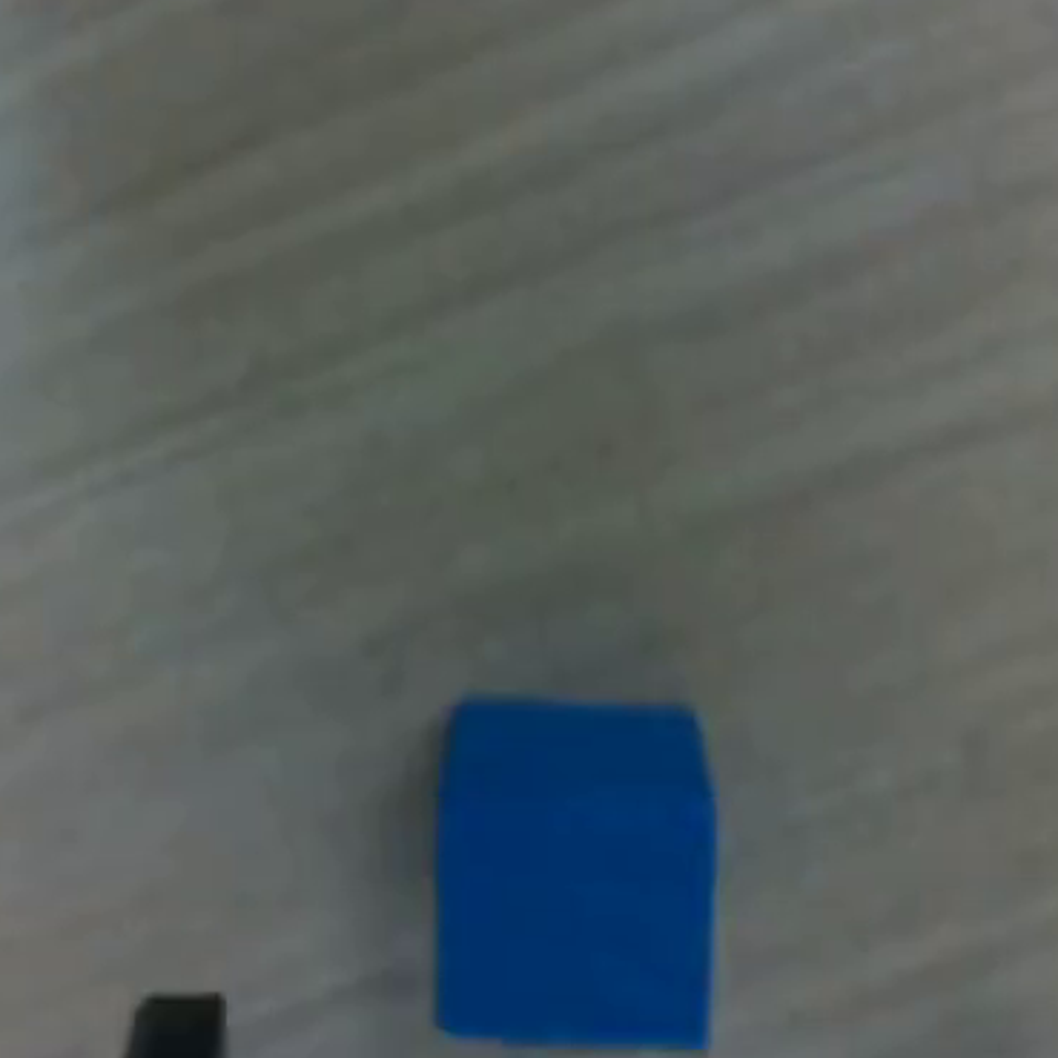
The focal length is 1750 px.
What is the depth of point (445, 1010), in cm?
16.3
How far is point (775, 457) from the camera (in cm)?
17.7
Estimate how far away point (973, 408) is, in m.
0.173
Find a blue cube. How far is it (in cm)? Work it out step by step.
Location: (577, 804)
Edge pixels: (568, 1045), (584, 707)
Span in the image = √((584 − 568)² + (1045 − 707)²) = 338 px
Real span ≈ 3.3 cm
Depth = focal length × real span ÷ span in the image = 1750 × 3.3 ÷ 338 = 17.1 cm
